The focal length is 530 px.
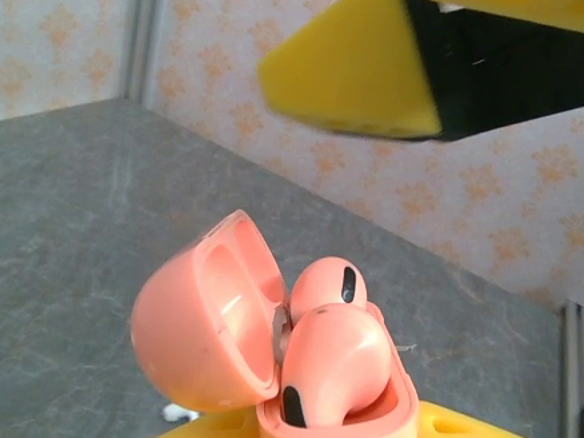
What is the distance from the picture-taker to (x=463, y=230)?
709 millimetres

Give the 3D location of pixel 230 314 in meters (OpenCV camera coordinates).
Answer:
(-0.008, 0.013, 0.069)

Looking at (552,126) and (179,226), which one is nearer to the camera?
(179,226)

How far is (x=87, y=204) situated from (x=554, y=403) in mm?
512

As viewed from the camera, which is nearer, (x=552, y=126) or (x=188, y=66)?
(x=552, y=126)

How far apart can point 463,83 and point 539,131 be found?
51.7 cm

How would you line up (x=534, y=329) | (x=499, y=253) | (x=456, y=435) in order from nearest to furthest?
(x=456, y=435)
(x=534, y=329)
(x=499, y=253)

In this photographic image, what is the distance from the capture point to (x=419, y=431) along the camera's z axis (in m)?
0.071

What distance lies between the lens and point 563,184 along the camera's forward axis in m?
0.632

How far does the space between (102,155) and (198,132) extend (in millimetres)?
225

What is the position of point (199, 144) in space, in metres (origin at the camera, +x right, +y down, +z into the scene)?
(-0.130, -0.104, 0.760)

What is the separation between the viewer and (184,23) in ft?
2.625

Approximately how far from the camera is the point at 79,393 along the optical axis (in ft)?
1.202

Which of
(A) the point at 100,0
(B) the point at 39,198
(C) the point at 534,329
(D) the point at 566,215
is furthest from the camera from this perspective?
(A) the point at 100,0

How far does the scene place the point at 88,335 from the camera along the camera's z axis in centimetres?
41.3

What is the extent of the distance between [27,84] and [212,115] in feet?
0.826

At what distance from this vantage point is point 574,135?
609mm

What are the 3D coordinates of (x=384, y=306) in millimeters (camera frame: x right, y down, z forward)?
(99, 93, 550)

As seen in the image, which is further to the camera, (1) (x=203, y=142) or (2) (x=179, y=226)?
(1) (x=203, y=142)

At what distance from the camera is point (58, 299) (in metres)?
0.436

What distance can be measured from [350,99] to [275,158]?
64.8 centimetres

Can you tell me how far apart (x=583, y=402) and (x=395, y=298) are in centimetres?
21.6

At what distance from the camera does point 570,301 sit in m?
0.673
